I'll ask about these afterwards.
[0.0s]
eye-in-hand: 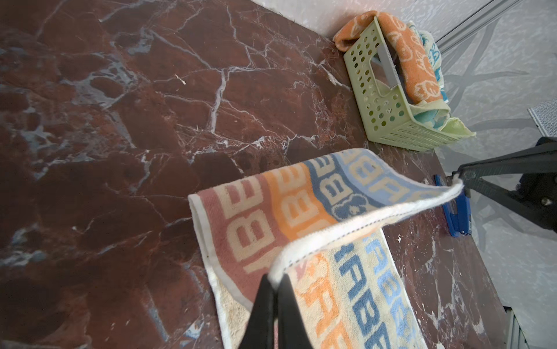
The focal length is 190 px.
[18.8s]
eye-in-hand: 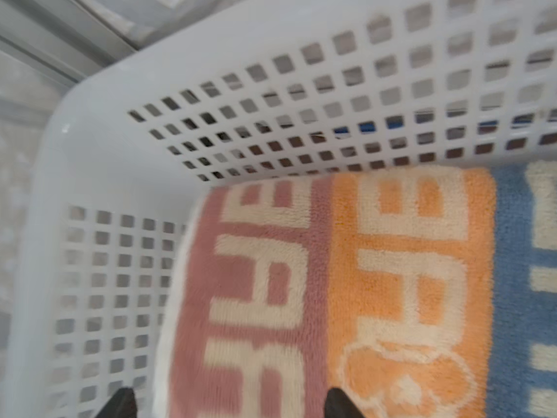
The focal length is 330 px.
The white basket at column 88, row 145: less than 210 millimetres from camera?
yes
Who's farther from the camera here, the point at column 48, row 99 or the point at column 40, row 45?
point at column 48, row 99
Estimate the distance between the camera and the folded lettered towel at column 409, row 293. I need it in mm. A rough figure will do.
149
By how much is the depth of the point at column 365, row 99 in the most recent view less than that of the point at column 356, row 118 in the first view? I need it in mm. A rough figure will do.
242
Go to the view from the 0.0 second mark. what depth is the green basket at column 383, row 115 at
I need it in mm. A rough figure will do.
349
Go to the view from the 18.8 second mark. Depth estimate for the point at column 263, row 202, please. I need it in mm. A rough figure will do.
170
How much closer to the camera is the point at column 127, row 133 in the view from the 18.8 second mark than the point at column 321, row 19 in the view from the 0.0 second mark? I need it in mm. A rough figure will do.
254
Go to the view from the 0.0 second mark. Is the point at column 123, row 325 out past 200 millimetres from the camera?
no
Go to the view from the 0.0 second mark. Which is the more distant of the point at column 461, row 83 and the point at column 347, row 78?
point at column 461, row 83
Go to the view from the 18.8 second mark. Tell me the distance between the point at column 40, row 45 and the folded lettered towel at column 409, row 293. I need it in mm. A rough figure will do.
206
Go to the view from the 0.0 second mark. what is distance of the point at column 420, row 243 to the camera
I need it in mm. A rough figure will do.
371
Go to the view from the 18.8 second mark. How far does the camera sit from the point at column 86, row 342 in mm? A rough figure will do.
154
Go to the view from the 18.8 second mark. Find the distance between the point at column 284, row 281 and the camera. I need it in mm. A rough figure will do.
156
